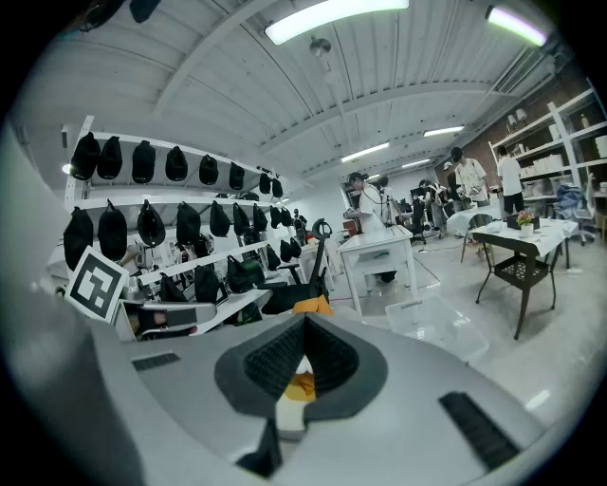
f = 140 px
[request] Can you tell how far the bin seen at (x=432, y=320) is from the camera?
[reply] It's roughly 33.6 inches from the lens.
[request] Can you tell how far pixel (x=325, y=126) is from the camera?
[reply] It's roughly 93.4 inches from the lens.
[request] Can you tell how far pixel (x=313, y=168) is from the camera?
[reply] It's roughly 167.2 inches from the lens.
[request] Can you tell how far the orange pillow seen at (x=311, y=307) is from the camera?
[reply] It's roughly 33.9 inches from the lens.
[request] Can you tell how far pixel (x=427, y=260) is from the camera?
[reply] It's roughly 80.7 inches from the lens.
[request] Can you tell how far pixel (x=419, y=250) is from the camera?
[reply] It's roughly 103.8 inches from the lens.
